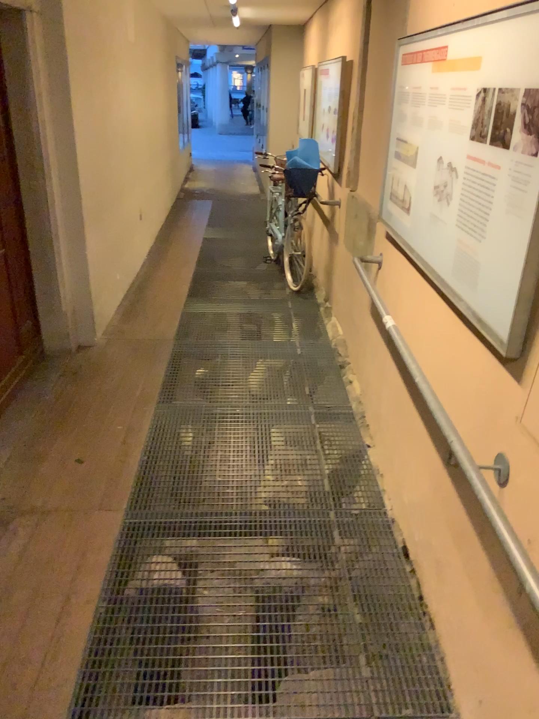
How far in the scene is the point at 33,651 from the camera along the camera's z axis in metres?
2.00

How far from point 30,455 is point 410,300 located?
6.67ft

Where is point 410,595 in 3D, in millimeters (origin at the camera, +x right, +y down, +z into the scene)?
(542, 933, 2273)

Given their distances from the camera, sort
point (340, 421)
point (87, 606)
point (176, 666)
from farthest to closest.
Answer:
point (340, 421) → point (87, 606) → point (176, 666)

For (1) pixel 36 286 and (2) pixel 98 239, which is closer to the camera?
(1) pixel 36 286

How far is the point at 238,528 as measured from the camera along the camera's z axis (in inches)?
103

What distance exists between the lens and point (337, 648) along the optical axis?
2084 millimetres

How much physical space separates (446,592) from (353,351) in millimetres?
2205

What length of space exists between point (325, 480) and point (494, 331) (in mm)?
1455

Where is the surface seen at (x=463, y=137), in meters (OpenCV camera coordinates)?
(0.65, -0.71, 1.97)

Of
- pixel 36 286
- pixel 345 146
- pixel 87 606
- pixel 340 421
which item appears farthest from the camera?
pixel 345 146

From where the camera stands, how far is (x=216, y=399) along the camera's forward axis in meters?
3.66

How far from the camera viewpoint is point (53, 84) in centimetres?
357

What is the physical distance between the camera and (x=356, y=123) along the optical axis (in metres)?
4.59

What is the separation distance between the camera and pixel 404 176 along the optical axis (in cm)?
281

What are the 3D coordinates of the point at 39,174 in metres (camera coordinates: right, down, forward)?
(-1.41, -1.09, 3.65)

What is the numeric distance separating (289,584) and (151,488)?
0.84 m

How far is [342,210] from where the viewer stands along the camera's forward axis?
15.8 ft

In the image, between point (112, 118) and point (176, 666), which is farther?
point (112, 118)

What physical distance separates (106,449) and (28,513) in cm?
56

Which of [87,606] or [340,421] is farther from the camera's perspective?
[340,421]

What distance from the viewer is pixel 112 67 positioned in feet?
14.8

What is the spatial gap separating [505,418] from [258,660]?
1152 millimetres
